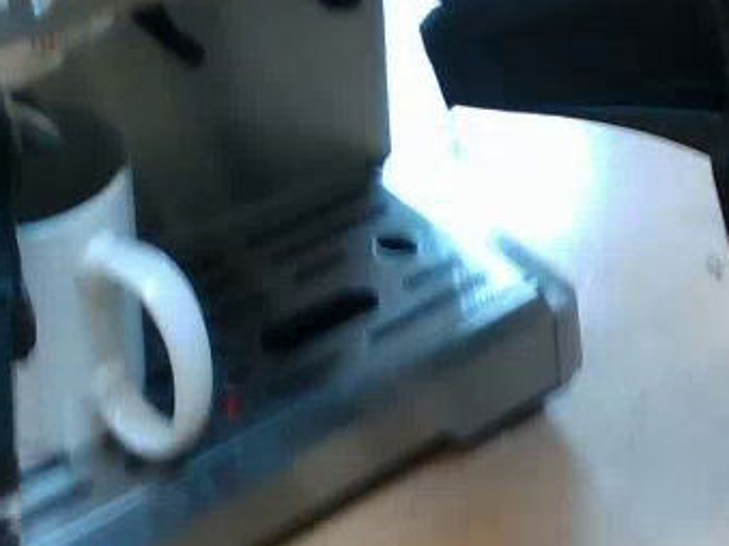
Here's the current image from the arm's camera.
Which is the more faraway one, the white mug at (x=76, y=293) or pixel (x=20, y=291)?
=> The white mug at (x=76, y=293), by depth.
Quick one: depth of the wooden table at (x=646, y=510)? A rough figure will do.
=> It's 52 centimeters away.
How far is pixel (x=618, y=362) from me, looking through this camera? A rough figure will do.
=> Close to 59 centimeters.
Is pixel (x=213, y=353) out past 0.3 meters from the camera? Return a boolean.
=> True
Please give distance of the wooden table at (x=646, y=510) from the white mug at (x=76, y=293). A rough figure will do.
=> Estimated: 25 centimeters.
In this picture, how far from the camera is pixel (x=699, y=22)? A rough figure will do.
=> Estimated at 23 centimeters.
